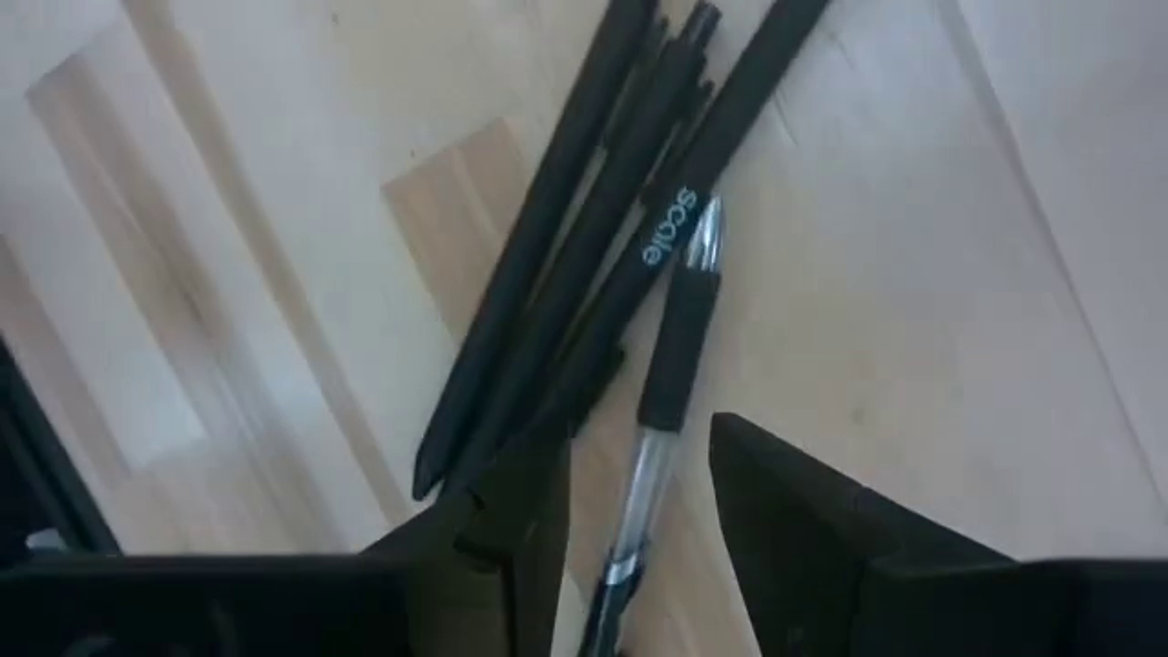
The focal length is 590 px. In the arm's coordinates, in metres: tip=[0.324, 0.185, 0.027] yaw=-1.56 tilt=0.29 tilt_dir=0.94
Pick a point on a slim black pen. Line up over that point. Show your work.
Slim black pen: at (696, 281)
Going straight down, the gripper lands at: (662, 387)
Gap right in the picture: about 0.006 m
Gap up in the picture: about 0.026 m
Picture right, in the arm's axes = (cos(yaw), sin(yaw)) = (cos(-1.56), sin(-1.56)) = (0.011, -1.000)
Picture up, in the arm's axes = (-sin(yaw), cos(yaw)) = (1.000, 0.011)
Move = gap right * picture right + gap up * picture up = 0.006 * (0.011, -1.000) + 0.026 * (1.000, 0.011) = (0.026, -0.006) m
Goal = tip + move = (0.324, 0.185) + (0.026, -0.006) = (0.350, 0.179) m
Distance to move = sqrt(0.026^2 + (-0.006)^2) = 0.027 m
Already lined up (within 0.02 m)? 0.027 >= 0.02, so no
